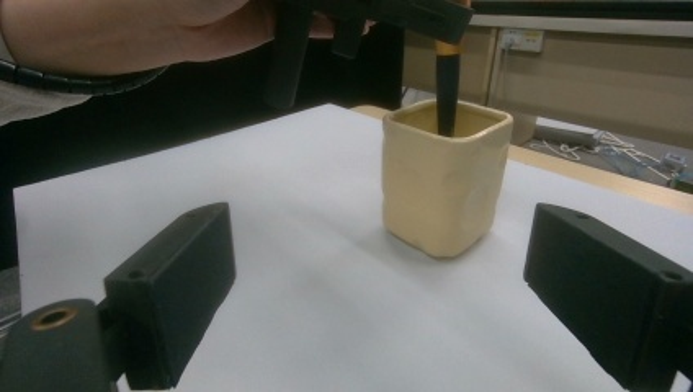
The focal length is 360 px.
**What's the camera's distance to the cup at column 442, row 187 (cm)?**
The cup at column 442, row 187 sits about 25.8 centimetres away.

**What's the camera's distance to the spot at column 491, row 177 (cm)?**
The spot at column 491, row 177 sits about 27.4 centimetres away.

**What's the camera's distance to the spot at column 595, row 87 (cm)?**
The spot at column 595, row 87 sits about 136.4 centimetres away.

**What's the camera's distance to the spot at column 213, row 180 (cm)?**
The spot at column 213, row 180 sits about 43.8 centimetres away.

